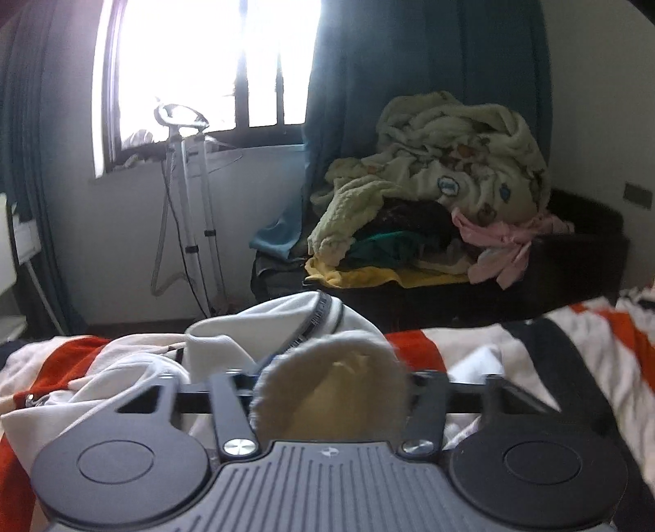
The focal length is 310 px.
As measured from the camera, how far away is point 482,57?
1111mm

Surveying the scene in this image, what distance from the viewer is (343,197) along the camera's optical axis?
98.9 cm

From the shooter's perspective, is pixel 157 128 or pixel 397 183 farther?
pixel 157 128

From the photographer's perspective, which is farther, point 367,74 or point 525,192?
point 367,74

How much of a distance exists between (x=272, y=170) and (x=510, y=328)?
3.898 feet

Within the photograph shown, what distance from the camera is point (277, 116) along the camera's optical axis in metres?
1.293

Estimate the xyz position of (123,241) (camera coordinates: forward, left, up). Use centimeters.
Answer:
(124.6, 102.3, 21.6)

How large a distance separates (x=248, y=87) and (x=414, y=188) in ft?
3.142

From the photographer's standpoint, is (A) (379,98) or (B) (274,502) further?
(A) (379,98)

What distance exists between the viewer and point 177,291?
1366 millimetres

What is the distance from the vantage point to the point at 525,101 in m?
1.220

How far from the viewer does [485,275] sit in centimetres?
90.5

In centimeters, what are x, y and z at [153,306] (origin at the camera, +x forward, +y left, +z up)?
(138.7, 91.5, -11.0)

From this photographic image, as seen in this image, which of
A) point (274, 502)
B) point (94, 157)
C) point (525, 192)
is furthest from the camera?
point (94, 157)

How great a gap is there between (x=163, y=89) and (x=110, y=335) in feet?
4.429

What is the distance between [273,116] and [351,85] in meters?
0.424

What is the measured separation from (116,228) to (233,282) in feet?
2.234

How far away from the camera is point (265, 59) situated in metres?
1.169

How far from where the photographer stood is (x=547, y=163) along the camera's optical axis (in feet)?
4.573

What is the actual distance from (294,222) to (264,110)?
627 millimetres

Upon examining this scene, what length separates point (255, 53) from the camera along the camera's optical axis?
1146 millimetres

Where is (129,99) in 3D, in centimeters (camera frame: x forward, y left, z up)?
(110.8, 104.8, 97.2)

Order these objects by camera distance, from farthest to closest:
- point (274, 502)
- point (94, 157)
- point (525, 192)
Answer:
point (94, 157) → point (525, 192) → point (274, 502)
